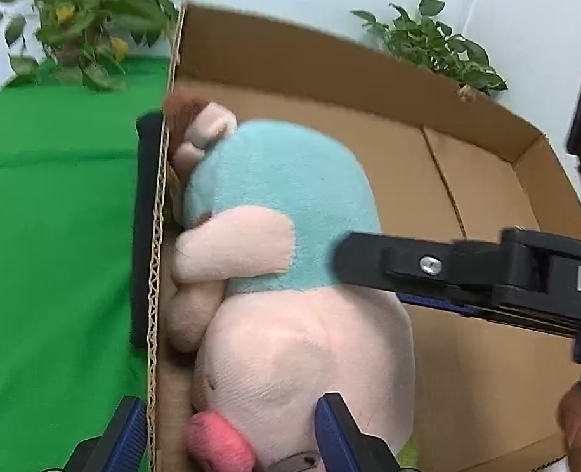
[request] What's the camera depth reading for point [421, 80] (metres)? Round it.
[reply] 0.37
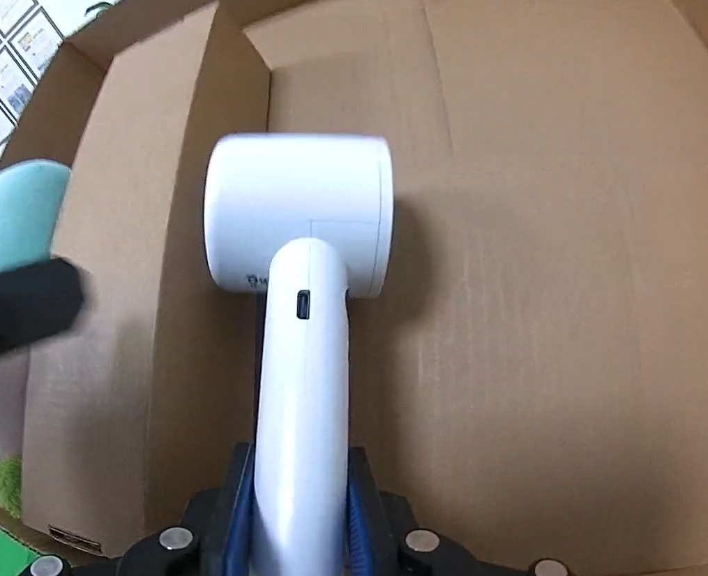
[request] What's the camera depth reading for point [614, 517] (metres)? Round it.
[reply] 0.11
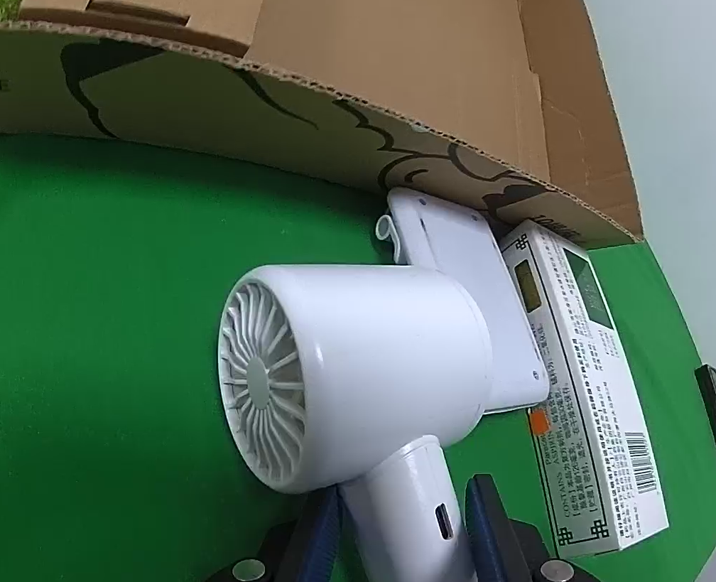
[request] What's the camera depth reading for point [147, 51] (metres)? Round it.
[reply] 0.10
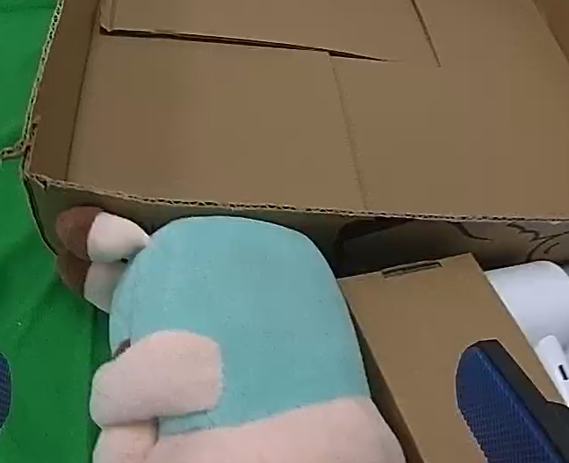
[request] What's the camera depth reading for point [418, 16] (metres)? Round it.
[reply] 0.46
